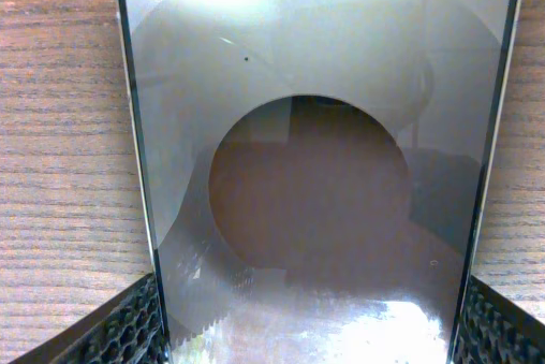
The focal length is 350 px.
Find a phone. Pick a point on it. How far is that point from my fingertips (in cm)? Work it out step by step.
Where the fingertips would meet: pixel (315, 294), depth ≈ 9.5 cm
Phone: pixel (318, 83), depth ≈ 7.7 cm
Ahead = object depth - fingertip depth = 7.7 - 9.5 = -1.8 cm
Right of the fingertips ≈ 0.1 cm
Down from the fingertips ≈ -5.3 cm
Distance = sqrt(ahead^2 + right^2 + down^2) = sqrt((-1.8)^2 + 0.1^2 + (-5.3)^2) = 5.6 cm
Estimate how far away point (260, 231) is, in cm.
8.8
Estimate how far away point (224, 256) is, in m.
0.090
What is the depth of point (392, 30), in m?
0.074
